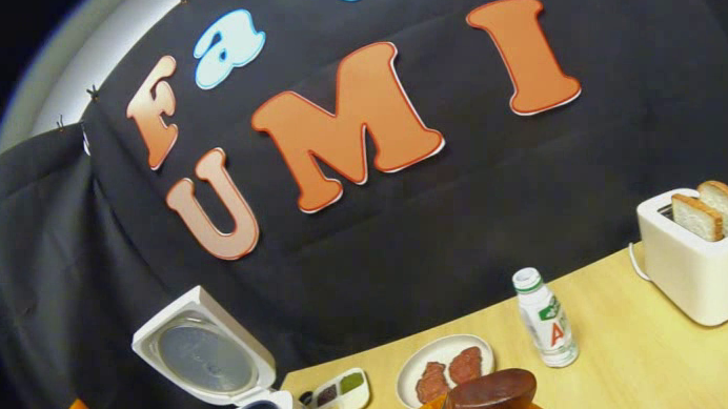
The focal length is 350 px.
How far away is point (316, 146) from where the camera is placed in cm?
72.2

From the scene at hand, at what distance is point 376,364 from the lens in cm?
69.9

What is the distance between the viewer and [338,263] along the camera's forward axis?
0.805m

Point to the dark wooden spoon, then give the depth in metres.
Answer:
[491,393], 0.089 metres

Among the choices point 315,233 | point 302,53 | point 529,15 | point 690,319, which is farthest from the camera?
point 315,233

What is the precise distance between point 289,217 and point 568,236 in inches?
25.53

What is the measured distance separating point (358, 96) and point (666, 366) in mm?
761

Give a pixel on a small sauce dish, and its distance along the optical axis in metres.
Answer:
(335, 393), 0.644 metres

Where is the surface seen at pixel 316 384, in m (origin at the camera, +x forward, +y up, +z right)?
(0.747, -0.500, -0.157)

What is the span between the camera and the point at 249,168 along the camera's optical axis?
30.45 inches

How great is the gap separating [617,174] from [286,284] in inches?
34.03

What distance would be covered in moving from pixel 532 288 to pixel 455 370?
0.852 ft

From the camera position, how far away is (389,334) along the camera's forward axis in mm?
847

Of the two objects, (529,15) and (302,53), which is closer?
(529,15)

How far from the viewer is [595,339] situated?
397 millimetres

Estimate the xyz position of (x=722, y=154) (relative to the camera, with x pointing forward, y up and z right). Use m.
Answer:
(0.459, 0.193, 0.828)

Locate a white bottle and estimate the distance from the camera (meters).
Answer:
(546,317), 0.372 meters

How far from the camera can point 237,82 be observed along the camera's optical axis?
0.722 meters

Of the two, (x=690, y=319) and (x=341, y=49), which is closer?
(x=690, y=319)

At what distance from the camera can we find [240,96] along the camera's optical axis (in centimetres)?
72.8
